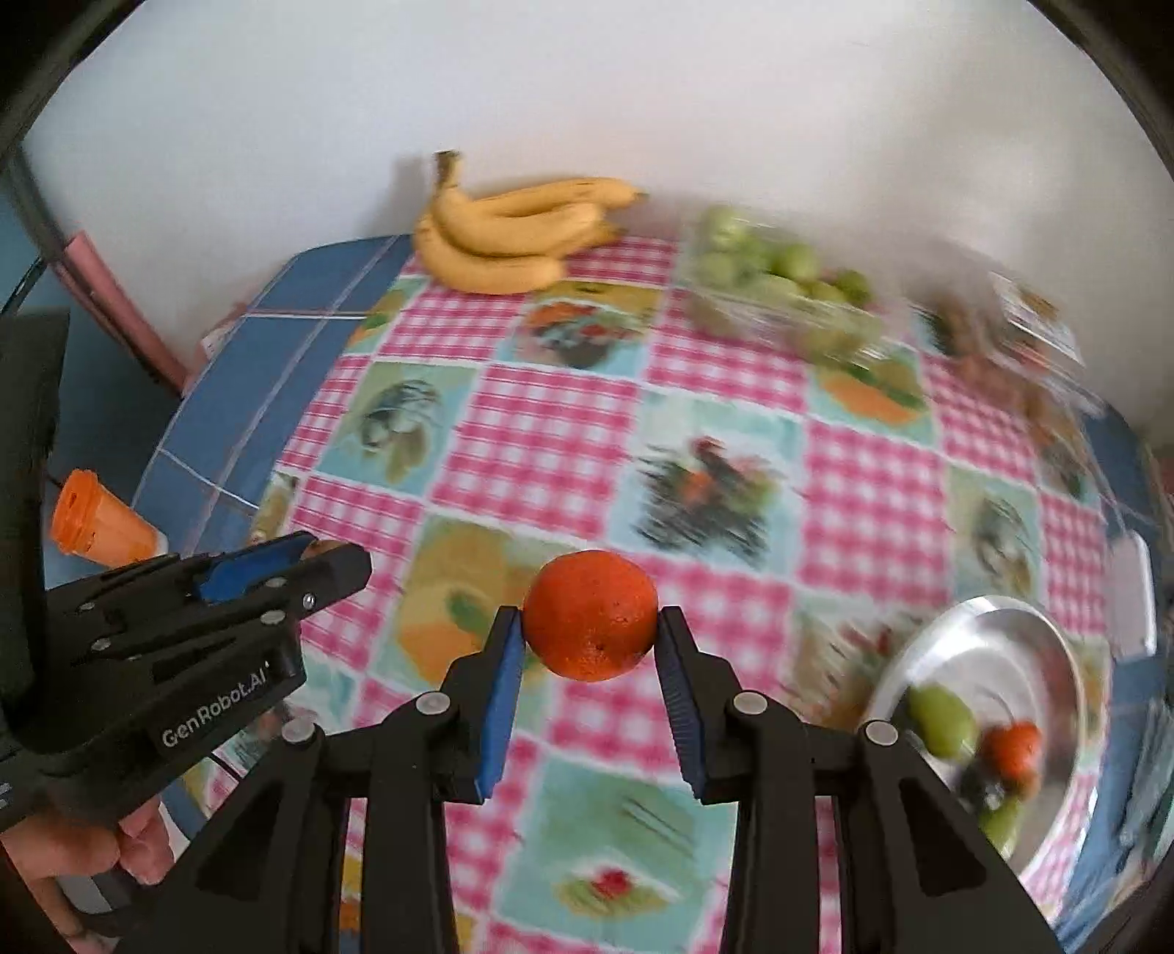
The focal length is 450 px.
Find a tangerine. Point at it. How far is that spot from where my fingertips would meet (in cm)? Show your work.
Where the fingertips would meet: at (588, 628), depth ≈ 12.9 cm
Tangerine: at (588, 610), depth ≈ 10.8 cm
Forward = object depth - fingertip depth = 10.8 - 12.9 = -2.1 cm
Right of the fingertips ≈ 0.0 cm
Down from the fingertips ≈ -1.0 cm
Total distance = √(forward² + right² + down²) = √((-2.1)² + 0.0² + (-1.0)²) = 2.3 cm
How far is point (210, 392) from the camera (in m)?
0.373
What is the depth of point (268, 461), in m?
0.316
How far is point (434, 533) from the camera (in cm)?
27.5
